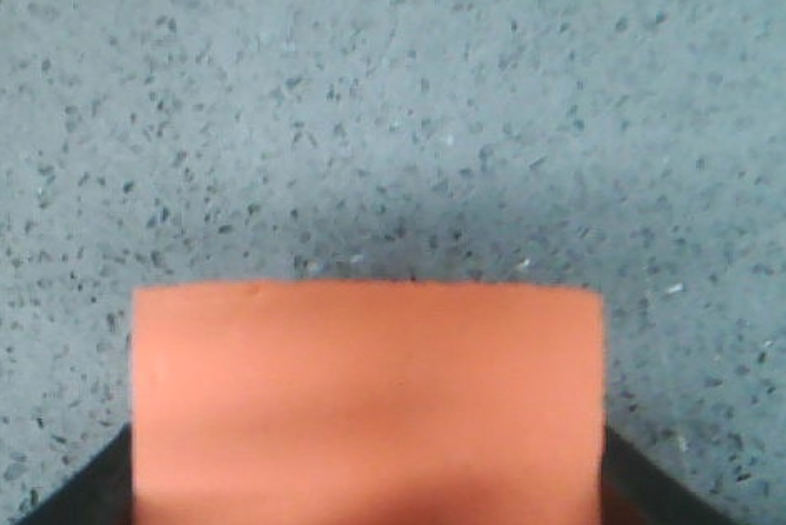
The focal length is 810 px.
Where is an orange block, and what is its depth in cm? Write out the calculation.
Location: (368, 455)
Opposite edges: (135, 500), (598, 500)
Apparent span = 598 - 135 = 463 px
True span ~ 5.5 cm
Depth = focal length * true span / apparent span = 810 * 5.5 / 463 = 9.6 cm
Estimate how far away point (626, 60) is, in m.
0.192
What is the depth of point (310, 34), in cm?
18.8
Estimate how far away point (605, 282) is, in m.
0.175
